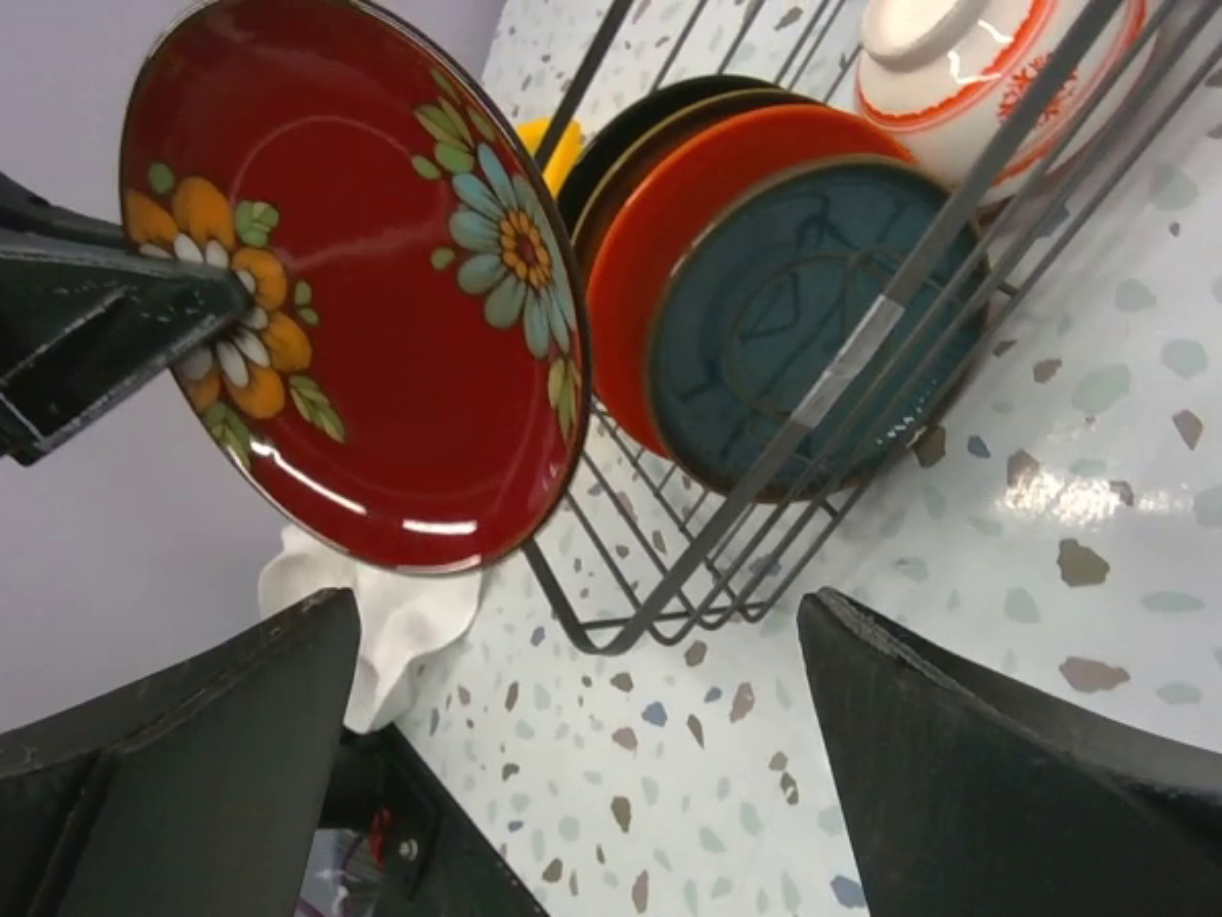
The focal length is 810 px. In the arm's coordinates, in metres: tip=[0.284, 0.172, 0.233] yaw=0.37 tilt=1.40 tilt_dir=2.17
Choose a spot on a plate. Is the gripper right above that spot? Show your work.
Plate: pixel (396, 394)
Spot straight below the gripper: (1078, 714)
Error right in the image ~ -0.079 m
Error up in the image ~ 0.080 m
Image right, in the arm's axes = (cos(yaw), sin(yaw)) = (cos(0.37), sin(0.37)) = (0.932, 0.362)
Image up, in the arm's axes = (-sin(yaw), cos(yaw)) = (-0.362, 0.932)
Move = error right * image right + error up * image up = -0.079 * (0.932, 0.362) + 0.080 * (-0.362, 0.932) = (-0.103, 0.046) m
Target = tip + move = (0.284, 0.172) + (-0.103, 0.046) = (0.181, 0.218) m
Length of the move = sqrt((-0.103)**2 + 0.046**2) = 0.113 m
Lined up (within 0.02 m)? 0.113 >= 0.02, so no
